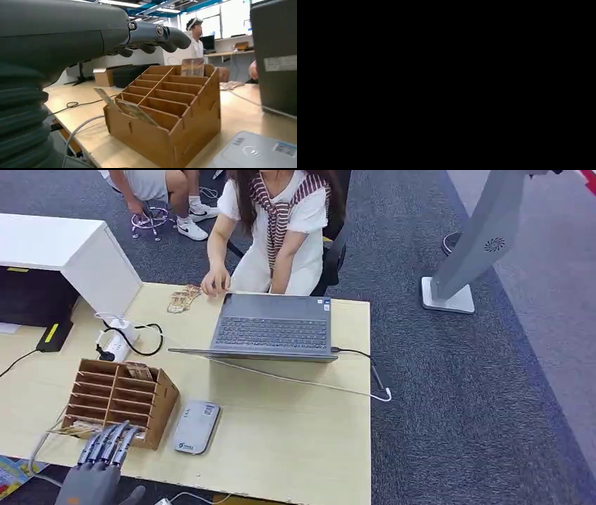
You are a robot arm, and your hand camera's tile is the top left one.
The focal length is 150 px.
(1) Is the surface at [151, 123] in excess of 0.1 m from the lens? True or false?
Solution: True
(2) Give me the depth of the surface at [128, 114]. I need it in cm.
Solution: ~28 cm
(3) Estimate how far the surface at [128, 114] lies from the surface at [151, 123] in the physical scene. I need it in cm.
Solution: ~7 cm
